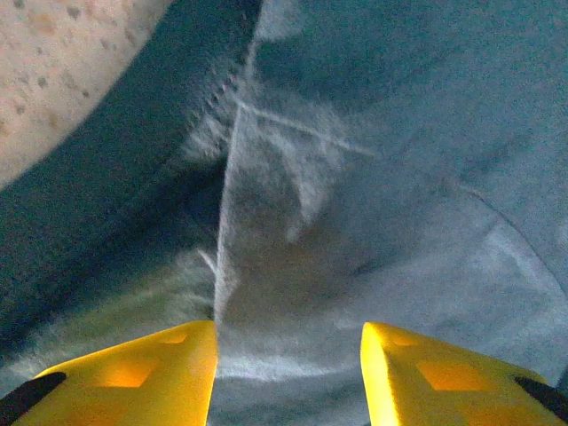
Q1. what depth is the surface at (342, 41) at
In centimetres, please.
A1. 8.0 cm.

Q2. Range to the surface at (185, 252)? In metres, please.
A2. 0.101 m.

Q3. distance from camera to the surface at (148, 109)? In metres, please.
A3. 0.079 m.

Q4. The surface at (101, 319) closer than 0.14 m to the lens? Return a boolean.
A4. True

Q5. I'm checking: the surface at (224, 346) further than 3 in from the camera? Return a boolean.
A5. True

